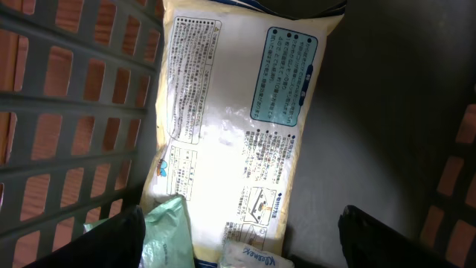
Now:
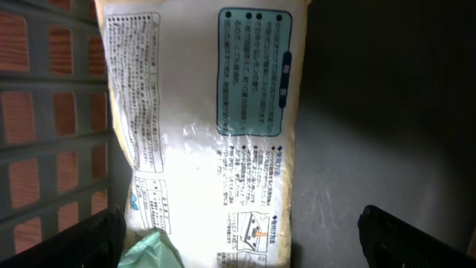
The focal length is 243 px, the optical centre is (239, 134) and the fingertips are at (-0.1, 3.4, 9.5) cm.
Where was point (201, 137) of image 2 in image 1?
[236, 119]
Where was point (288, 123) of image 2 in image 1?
[302, 118]
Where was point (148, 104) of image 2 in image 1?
[198, 87]
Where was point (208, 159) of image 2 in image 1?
[238, 137]
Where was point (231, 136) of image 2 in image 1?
[259, 121]
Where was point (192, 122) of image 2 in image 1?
[232, 105]
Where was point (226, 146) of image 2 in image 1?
[254, 128]
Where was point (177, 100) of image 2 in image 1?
[224, 87]
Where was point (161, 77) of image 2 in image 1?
[215, 68]
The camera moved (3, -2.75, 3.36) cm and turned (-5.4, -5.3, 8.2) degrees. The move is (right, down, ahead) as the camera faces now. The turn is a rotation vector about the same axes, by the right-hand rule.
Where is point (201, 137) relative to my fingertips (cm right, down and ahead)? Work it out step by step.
Same point in image 1: (236, 119)
Lens distortion: small
With the camera's turn undone = (236, 119) rotated by (5.4, 5.3, -8.2) degrees = (255, 95)
Disparity in x = 255 - 201 = 54 px
Pixels from centre = 255 - 239 = 16 px
Depth = (focal length * move right - pixels from centre * move ahead) / disparity = (243 * 3 - 16 * 3.36) / 54 = (729 - 53.76) / 54 = 675.24 / 54 = 12.5 cm
Right of the camera = (x - centre x) * depth / focal length = (201 - 239) * 12.5 / 243 = -2.0 cm
Down from the camera = (y - centre y) * depth / focal length = (137 - 134) * 12.5 / 243 = 0.2 cm
From the fingertips = (right, down, depth) - fingertips = (-2.0, 0.2, 12.5) - (-0.1, 3.4, 9.5) = (-1.9, -3.2, 3.0) cm
Between the fingers? no
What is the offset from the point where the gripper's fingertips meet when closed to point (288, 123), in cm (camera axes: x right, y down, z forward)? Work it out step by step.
Same point in image 1: (302, 118)
Lens distortion: small
With the camera's turn undone = (302, 118) rotated by (5.4, 5.3, -8.2) degrees = (323, 83)
Disparity in y = 83 - 123 = -40 px
Pixels from centre = 83 - 134 = -51 px
Depth = (focal length * move down - pixels from centre * move ahead) / disparity = (243 * (-2.75) - (-51) * 3.36) / (-40) = (-668.25 - (-171.36)) / (-40) = -496.89 / (-40) = 12.4 cm
Right of the camera = (x - centre x) * depth / focal length = (288 - 239) * 12.4 / 243 = 2.5 cm
Down from the camera = (y - centre y) * depth / focal length = (123 - 134) * 12.4 / 243 = -0.6 cm
From the fingertips = (right, down, depth) - fingertips = (2.5, -0.6, 12.4) - (-0.1, 3.4, 9.5) = (2.6, -4.0, 2.9) cm
Between the fingers? no
